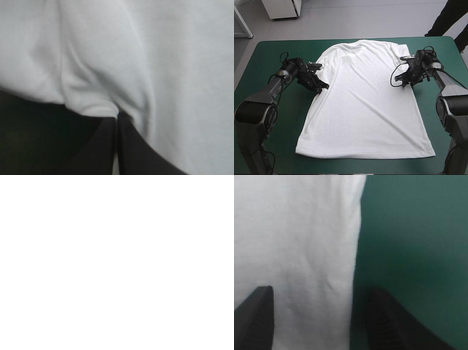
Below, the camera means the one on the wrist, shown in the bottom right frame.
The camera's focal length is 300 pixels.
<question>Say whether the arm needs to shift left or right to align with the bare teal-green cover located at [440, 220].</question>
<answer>Right.</answer>
